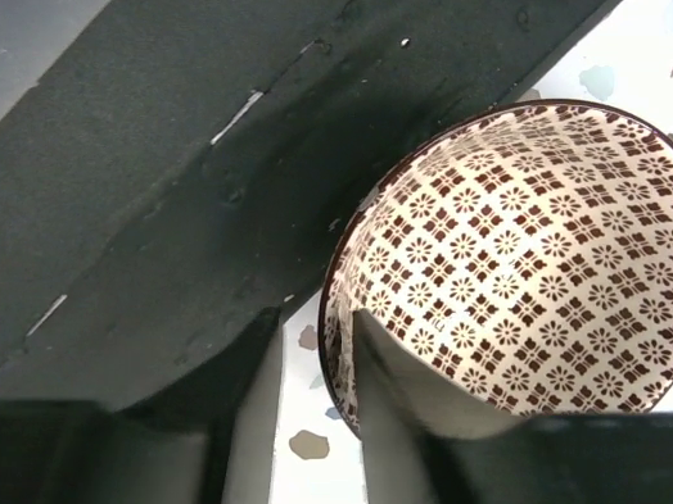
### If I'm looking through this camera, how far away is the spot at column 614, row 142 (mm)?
137

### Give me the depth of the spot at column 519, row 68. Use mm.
179

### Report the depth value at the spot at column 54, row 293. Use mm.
172

